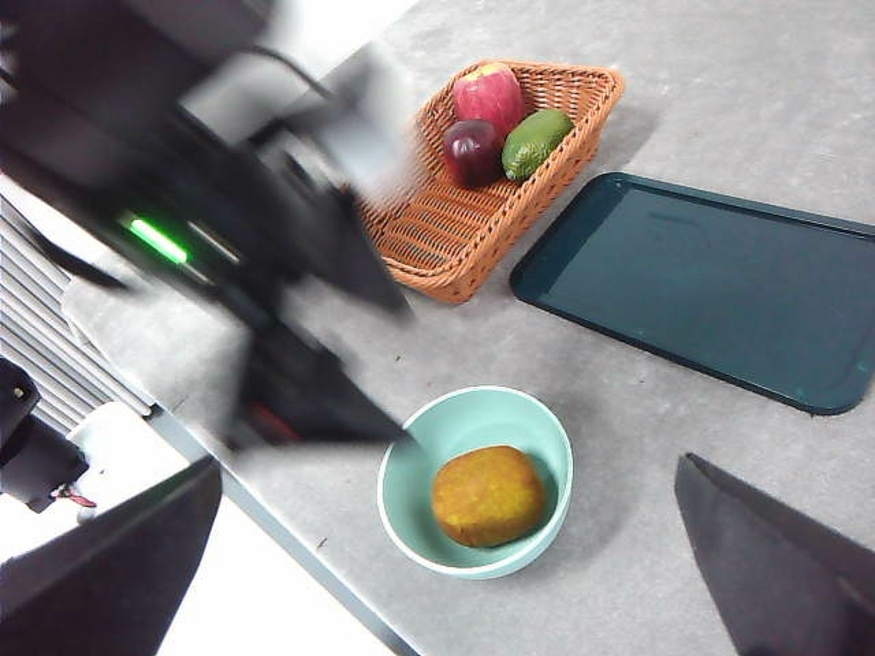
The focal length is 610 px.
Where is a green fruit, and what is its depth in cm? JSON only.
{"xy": [536, 142], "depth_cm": 54.8}
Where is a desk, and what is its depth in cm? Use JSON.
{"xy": [643, 513], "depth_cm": 37.5}
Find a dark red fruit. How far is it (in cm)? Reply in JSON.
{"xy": [472, 148], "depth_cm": 56.7}
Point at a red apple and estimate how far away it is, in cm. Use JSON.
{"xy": [488, 93], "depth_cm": 59.8}
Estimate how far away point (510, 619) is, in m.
0.360
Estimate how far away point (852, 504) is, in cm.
34.1
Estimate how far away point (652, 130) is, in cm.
59.9
